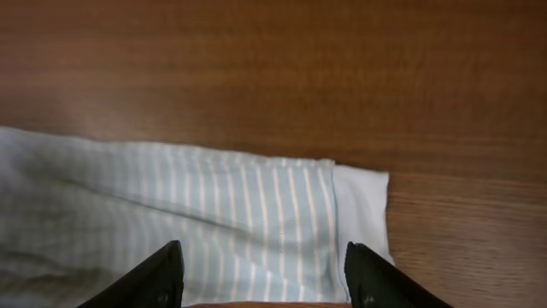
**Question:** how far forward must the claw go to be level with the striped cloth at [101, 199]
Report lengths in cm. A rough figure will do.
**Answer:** About 8 centimeters.

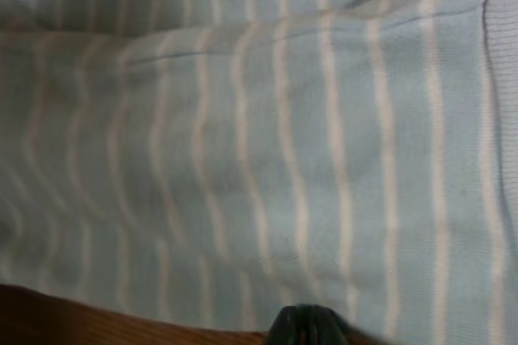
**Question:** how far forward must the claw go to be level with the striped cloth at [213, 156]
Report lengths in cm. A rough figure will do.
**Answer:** About 2 centimeters.

